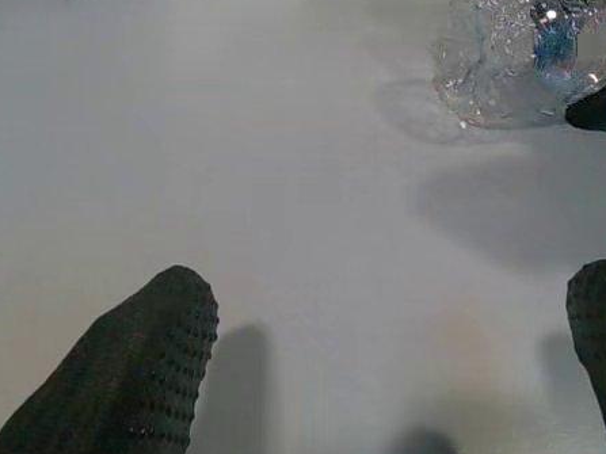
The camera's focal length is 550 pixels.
### Checking: how far is the bottle at (556,48) from my camera right now? Give it in mm. Roughly is fine.
About 198 millimeters.

### Range to pixel (128,403)? Give it in mm. Roughly is fine.
About 66 millimeters.

### Who is nearer to the camera, pixel (572,199) or pixel (137,329)?
Pixel (137,329).

### So how far is pixel (340,189) from the bottle at (556,48)? Give it in mm. Roughly is fine.
About 99 millimeters.

### What's the camera-distance offset of pixel (492,129) beyond pixel (340,189)? Give it in mm. Roughly is fine.
About 39 millimeters.

### Tell me how far into the scene pixel (488,119) sits, measured from the camera. Give it in mm. Roughly is fine.
About 214 millimeters.

